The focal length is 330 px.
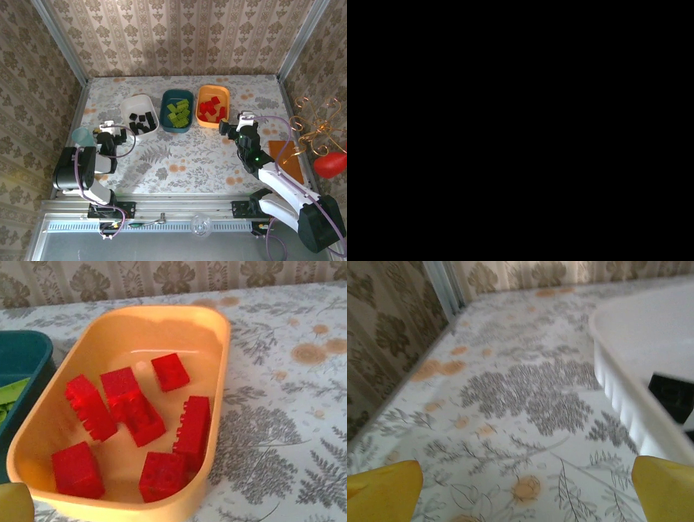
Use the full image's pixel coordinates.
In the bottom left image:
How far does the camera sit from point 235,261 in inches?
19.66

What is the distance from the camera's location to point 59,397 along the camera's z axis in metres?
0.318

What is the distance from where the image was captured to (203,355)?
1.306 feet

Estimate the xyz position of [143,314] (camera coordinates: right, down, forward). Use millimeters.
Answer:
(-37, -92, 391)

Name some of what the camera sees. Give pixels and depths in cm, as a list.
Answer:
- orange tray [121, 512]: 21.9 cm

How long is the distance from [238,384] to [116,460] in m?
0.157

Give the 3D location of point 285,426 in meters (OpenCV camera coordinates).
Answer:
(0.111, 0.034, 0.321)

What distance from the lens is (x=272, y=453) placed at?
0.302m

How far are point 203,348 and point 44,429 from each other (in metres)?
0.200

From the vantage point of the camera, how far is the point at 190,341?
39.9cm

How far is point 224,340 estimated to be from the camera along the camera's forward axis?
34.9 cm

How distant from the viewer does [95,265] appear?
51.7 cm

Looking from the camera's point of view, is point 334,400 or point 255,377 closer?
point 334,400

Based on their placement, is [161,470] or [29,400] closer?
[161,470]

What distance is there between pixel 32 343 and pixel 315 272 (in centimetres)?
43.4

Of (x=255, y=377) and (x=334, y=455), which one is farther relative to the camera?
(x=255, y=377)

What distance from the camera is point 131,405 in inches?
12.04

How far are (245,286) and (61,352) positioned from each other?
1.010 feet
